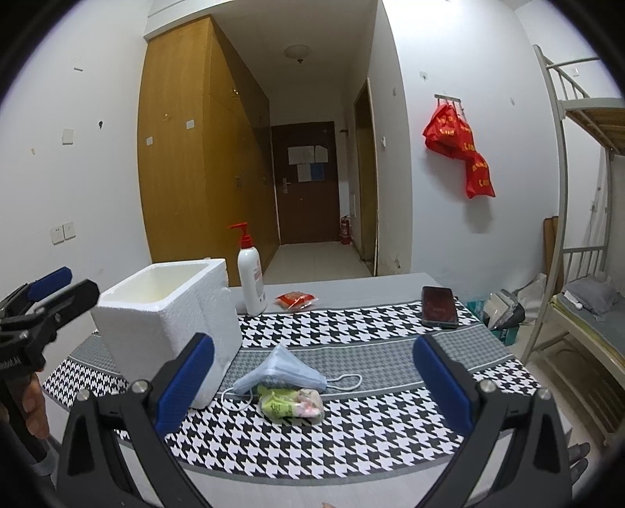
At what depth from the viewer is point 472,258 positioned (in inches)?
54.64

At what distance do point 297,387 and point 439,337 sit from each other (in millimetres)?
268

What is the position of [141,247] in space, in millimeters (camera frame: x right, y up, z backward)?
(-1246, 137, -1406)

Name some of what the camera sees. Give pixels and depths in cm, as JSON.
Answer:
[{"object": "packet", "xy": [293, 405], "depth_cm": 24.4}, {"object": "white pump bottle", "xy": [250, 279], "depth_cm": 48.0}, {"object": "cloth", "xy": [352, 442], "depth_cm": 21.5}, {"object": "red sachet", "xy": [297, 300], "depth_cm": 51.2}, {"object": "face mask", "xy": [279, 371], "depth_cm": 26.1}, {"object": "foam box", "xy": [164, 313], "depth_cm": 21.0}]

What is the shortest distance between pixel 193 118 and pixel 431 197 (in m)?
1.598

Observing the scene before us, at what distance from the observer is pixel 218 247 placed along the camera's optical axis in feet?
5.161

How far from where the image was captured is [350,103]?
2.638 m

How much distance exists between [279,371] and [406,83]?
155.4 cm

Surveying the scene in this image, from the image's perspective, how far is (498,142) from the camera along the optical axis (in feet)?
3.633

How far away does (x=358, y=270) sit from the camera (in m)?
2.766

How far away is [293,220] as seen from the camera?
395.1 cm

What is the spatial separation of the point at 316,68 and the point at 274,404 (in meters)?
3.391

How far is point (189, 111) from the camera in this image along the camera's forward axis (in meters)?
1.189

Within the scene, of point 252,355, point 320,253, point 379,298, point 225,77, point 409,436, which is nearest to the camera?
point 409,436

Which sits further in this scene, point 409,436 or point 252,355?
point 252,355

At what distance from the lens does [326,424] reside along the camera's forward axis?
0.796ft

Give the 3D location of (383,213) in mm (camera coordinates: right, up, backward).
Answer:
(597, 445, -1959)

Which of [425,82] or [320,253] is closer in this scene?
[425,82]
